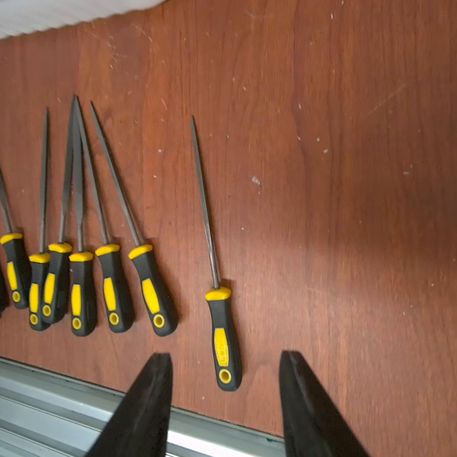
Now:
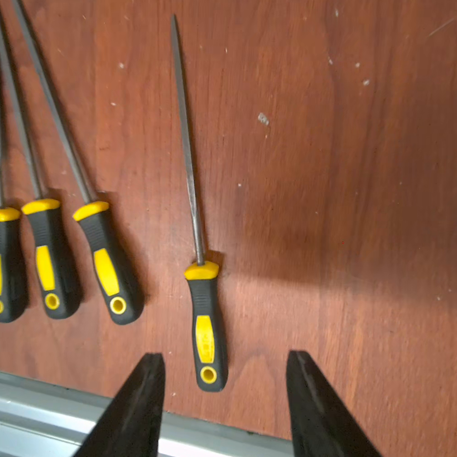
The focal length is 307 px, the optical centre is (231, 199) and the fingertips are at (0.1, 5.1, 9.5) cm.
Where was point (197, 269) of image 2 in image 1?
[214, 292]
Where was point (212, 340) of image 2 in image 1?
[226, 347]
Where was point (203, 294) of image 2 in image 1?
[219, 311]
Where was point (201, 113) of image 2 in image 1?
[213, 179]
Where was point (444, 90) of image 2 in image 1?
[382, 152]
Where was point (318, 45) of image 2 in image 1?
[289, 128]
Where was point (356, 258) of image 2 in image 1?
[334, 281]
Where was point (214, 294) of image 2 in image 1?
[228, 312]
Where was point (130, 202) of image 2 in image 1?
[167, 244]
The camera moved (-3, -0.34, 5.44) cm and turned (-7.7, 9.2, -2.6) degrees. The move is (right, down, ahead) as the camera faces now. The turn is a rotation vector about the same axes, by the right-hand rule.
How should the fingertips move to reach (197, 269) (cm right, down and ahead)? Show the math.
Same point in image 1: (214, 292)
Lens distortion: small
Without the rotation = (214, 292) rotated by (7.7, -9.2, 2.6) degrees = (162, 248)
Disparity in x = 162 − 197 = -35 px
Pixels from centre = 162 − 231 = -69 px
Depth = (focal length × move right − pixels from centre × move ahead) / disparity = (307 × (-3) − (-69) × 5.44) / (-35) = (-921 − (-375.36)) / (-35) = -545.64 / (-35) = 15.6 cm
Right of the camera ≈ -1.7 cm
Down from the camera ≈ 3.3 cm
From the fingertips = (right, down, depth) − fingertips = (-1.7, 3.3, 15.6) − (0.1, 5.1, 9.5) = (-1.8, -1.8, 6.1) cm
Is that point where the fingertips would close? no
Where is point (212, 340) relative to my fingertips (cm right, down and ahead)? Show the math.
Same point in image 1: (226, 347)
Lens distortion: small
Without the rotation = (226, 347) rotated by (7.7, -9.2, 2.6) degrees = (172, 299)
Disparity in y = 299 − 340 = -41 px
Pixels from centre = 299 − 199 = 100 px
Depth = (focal length × move down − pixels from centre × move ahead) / disparity = (307 × (-0.34) − 100 × 5.44) / (-41) = (-104.38 − 544) / (-41) = -648.38 / (-41) = 15.8 cm
Right of the camera ≈ -1.0 cm
Down from the camera ≈ 6.8 cm
From the fingertips = (right, down, depth) − fingertips = (-1.0, 6.8, 15.8) − (0.1, 5.1, 9.5) = (-1.1, 1.7, 6.3) cm
Is that point where the fingertips would close? no
